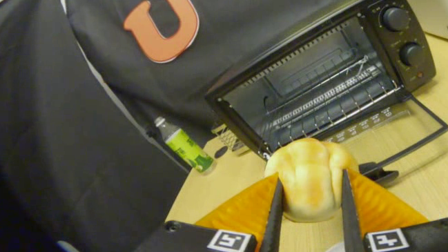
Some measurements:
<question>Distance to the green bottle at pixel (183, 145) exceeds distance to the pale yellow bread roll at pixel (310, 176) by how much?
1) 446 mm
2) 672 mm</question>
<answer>1</answer>
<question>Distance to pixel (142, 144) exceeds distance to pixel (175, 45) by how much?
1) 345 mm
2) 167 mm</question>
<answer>2</answer>
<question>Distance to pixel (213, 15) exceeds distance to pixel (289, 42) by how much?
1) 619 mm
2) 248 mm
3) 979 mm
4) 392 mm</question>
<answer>4</answer>
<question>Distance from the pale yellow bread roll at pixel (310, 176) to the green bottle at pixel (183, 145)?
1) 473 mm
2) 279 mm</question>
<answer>1</answer>
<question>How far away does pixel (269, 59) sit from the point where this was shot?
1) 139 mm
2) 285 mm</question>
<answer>2</answer>
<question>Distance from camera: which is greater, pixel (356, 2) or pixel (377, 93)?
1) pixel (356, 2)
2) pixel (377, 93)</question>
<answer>2</answer>
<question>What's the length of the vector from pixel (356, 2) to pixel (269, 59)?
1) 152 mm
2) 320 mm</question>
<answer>1</answer>
